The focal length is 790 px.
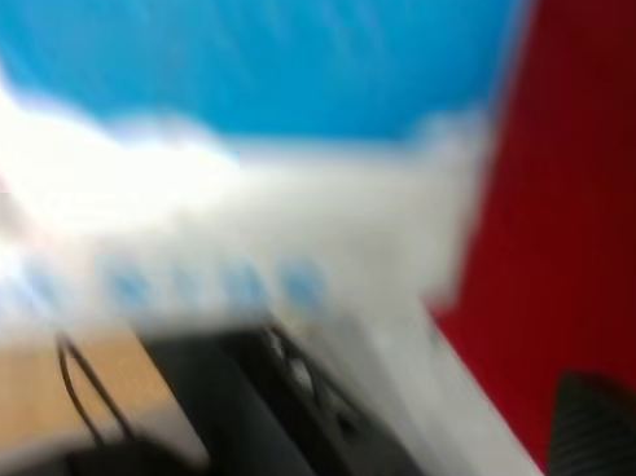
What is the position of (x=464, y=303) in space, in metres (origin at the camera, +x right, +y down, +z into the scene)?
(0.067, 0.030, 0.360)

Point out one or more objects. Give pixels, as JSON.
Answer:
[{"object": "carton", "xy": [245, 88]}]

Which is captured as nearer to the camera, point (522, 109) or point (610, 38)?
point (610, 38)

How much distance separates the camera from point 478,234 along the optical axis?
0.351 meters

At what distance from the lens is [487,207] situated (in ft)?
1.137

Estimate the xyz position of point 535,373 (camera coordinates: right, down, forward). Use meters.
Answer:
(0.094, 0.058, 0.339)

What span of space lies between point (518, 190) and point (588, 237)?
3.6 cm

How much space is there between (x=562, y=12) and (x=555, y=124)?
43mm

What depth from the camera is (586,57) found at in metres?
0.311

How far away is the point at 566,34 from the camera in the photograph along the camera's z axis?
31.5 cm

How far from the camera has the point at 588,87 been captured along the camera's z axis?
311 mm

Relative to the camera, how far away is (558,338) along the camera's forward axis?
33.0cm

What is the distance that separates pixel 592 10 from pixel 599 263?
97mm

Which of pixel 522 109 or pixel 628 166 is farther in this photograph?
pixel 522 109

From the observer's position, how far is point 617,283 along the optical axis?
1.017ft

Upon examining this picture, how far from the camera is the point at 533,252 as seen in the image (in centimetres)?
33.4

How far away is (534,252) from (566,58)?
0.079 meters
